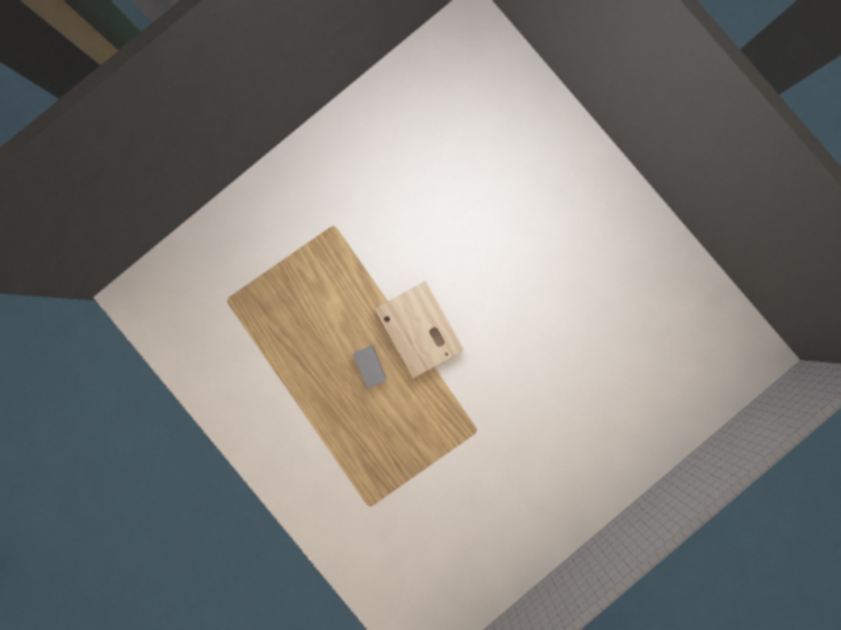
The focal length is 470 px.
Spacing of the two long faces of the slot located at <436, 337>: 2 cm
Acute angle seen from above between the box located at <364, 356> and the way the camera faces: 19°
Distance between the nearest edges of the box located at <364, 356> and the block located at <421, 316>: 5 cm
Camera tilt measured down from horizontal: 89°
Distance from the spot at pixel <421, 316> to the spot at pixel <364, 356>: 16 cm
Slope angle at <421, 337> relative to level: 8°
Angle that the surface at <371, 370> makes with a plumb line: 90°
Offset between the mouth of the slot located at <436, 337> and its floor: 4 cm
